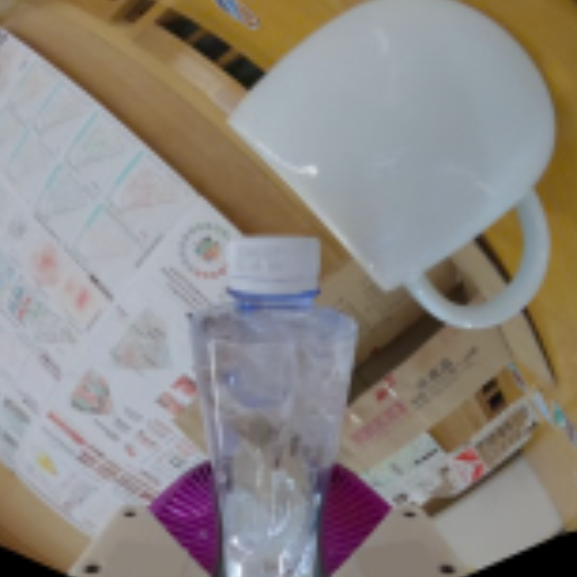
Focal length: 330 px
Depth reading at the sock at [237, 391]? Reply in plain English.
I'd need a view that shows the sock, and this one doesn't.
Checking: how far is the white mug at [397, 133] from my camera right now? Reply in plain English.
The distance between the lens and the white mug at [397, 133] is 2.9 inches.
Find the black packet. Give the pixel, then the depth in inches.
I don't see any black packet in this image.
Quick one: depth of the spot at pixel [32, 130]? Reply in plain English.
The estimated depth of the spot at pixel [32, 130] from the camera is 15.9 inches.
